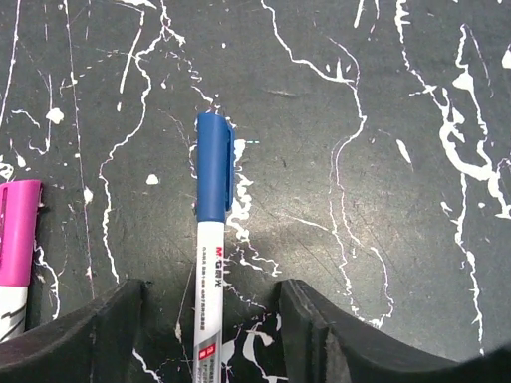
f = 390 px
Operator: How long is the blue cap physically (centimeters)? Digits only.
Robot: 4.1
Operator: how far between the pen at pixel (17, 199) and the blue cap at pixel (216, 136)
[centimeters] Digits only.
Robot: 7.8
